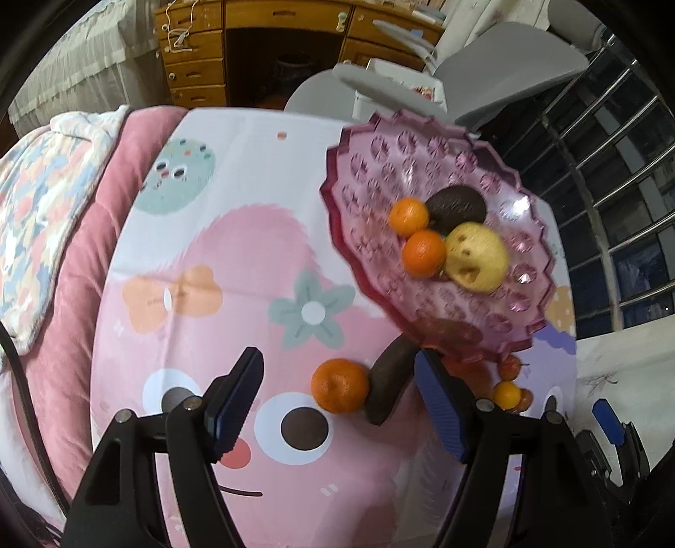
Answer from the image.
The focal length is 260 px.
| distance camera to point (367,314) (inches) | 9.4 |
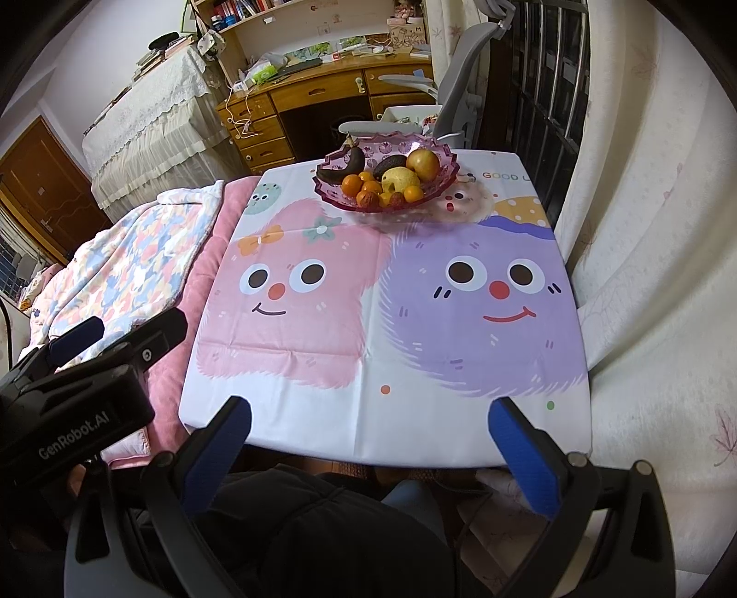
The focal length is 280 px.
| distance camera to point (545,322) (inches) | 14.3 |
